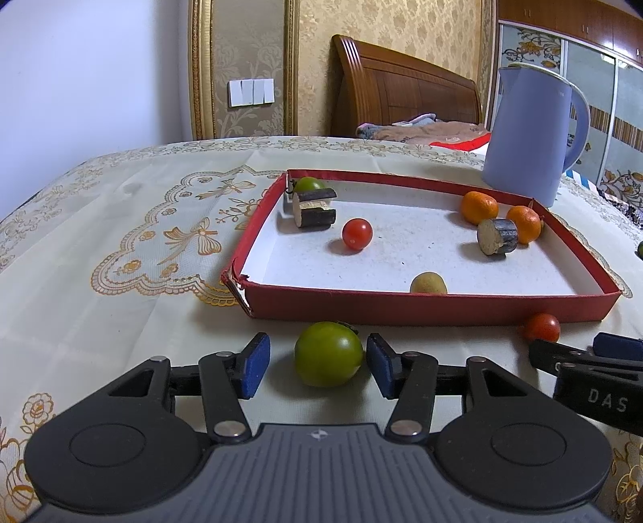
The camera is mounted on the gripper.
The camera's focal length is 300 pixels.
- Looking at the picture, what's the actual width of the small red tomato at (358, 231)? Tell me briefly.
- Around 0.025 meters across.
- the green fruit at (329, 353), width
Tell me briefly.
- roughly 0.033 meters
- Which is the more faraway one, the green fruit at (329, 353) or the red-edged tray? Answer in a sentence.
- The red-edged tray sits farther back.
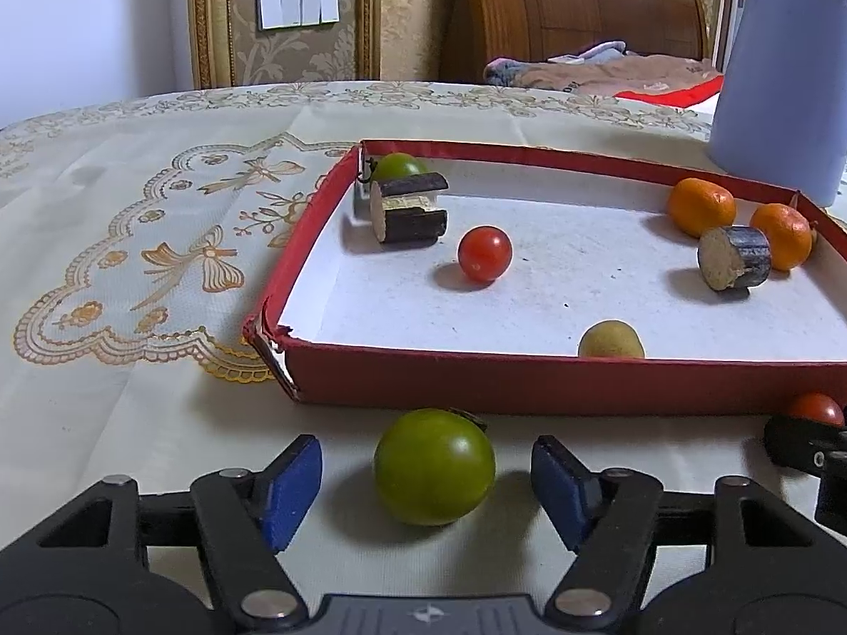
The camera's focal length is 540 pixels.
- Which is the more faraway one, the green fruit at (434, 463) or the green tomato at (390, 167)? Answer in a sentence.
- The green tomato sits farther back.
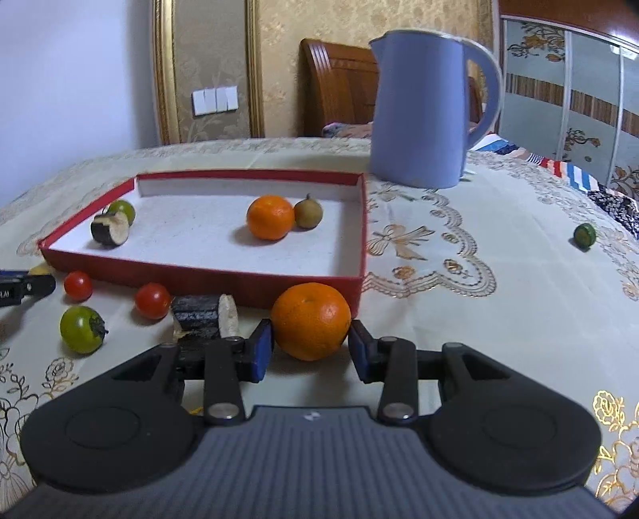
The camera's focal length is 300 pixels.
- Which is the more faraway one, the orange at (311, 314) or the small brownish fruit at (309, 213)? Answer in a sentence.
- The small brownish fruit sits farther back.
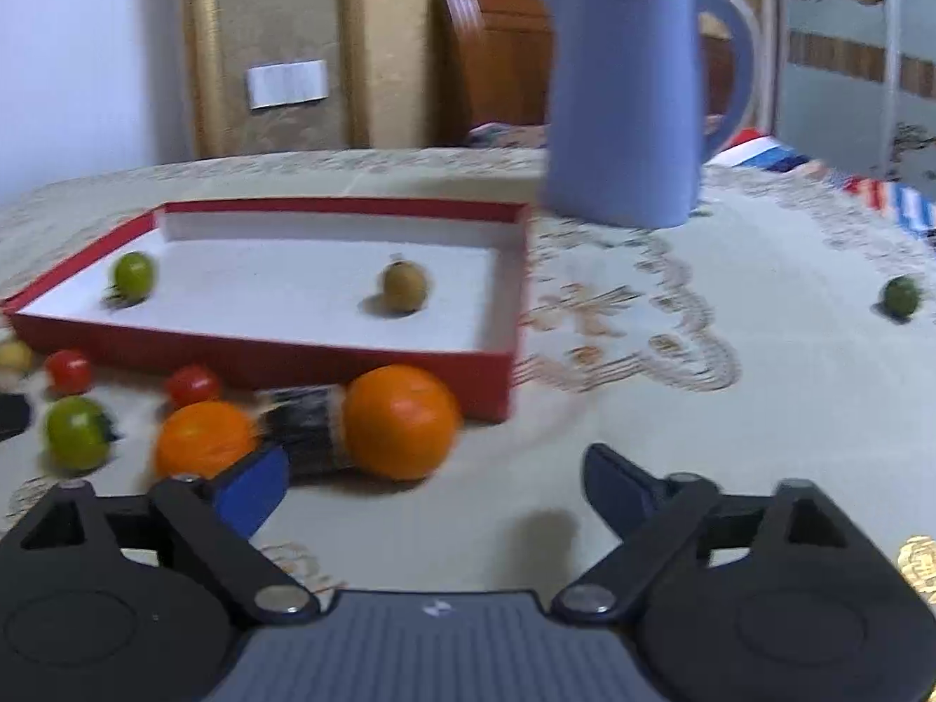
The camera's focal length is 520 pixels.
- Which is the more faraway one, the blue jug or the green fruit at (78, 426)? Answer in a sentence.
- The blue jug sits farther back.
